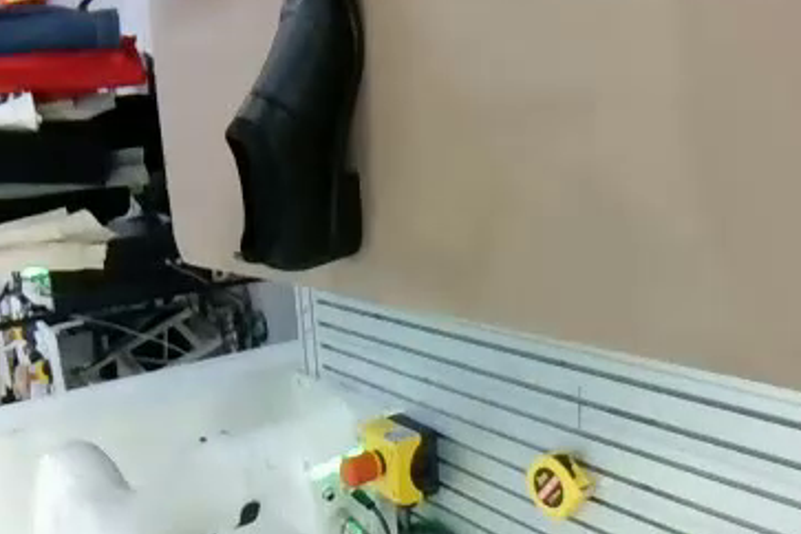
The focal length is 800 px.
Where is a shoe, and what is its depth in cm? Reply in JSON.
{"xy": [290, 135], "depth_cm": 59.8}
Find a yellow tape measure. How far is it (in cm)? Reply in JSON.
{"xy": [559, 486], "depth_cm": 71.5}
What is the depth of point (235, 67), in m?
0.80
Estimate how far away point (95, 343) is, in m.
3.58
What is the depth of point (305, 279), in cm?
76.6
